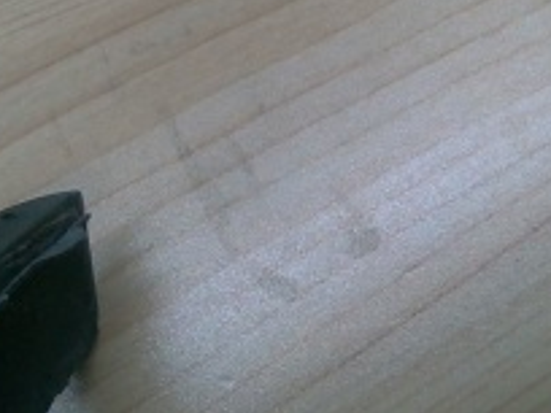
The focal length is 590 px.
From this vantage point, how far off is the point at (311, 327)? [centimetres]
9.9 centimetres.

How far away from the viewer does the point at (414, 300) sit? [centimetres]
9.9 centimetres.

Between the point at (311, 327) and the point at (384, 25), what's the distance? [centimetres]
6.1 centimetres.

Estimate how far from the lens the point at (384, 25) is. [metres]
0.115 metres.

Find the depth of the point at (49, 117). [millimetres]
114 millimetres.

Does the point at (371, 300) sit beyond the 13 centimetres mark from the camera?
No.

